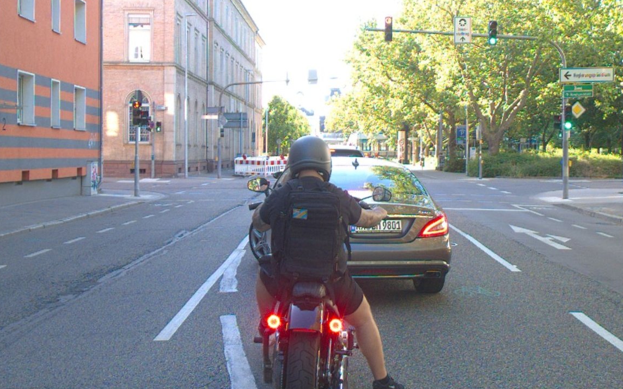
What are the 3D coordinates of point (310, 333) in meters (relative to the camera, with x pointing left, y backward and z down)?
(0.01, -4.49, 0.67)

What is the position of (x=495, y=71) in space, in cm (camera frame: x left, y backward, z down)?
(-1080, -5098, -688)

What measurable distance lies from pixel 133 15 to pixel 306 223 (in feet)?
149

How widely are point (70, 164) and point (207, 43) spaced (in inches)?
1322

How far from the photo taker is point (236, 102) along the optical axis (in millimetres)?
73941

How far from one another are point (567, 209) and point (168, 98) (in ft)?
92.6

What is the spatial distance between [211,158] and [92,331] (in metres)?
53.3

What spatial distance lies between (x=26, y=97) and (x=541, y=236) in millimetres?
15183

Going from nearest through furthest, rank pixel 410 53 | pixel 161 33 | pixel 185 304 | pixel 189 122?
pixel 185 304 → pixel 161 33 → pixel 189 122 → pixel 410 53

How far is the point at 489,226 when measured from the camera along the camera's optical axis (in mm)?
18540

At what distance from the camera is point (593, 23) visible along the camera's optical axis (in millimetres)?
49596

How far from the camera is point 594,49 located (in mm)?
47911

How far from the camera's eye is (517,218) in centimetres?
2086

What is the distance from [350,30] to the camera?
7439cm

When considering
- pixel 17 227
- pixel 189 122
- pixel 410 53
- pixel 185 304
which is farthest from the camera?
pixel 410 53

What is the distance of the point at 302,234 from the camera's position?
4.89m

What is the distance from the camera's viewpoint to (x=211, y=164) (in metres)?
60.8

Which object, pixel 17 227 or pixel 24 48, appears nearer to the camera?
pixel 17 227

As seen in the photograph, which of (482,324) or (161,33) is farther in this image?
(161,33)

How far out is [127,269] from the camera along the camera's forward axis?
39.5 feet

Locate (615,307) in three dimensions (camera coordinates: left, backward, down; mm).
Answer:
(-3094, -8882, 1096)

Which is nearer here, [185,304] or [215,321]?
[215,321]

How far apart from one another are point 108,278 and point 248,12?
70218 millimetres
